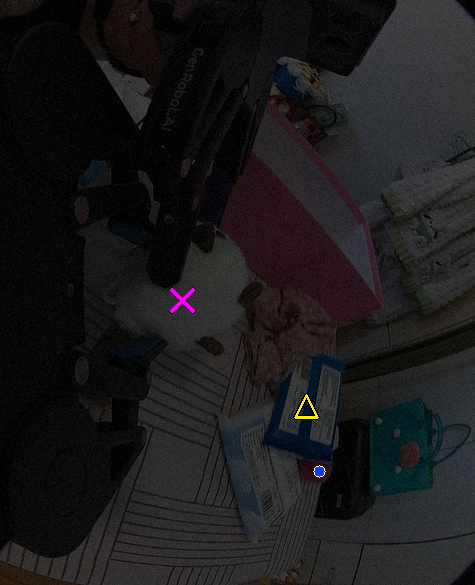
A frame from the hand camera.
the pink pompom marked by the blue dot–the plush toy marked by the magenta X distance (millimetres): 266
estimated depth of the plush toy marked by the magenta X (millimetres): 134
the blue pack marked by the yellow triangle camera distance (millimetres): 255
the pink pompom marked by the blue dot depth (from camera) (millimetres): 245
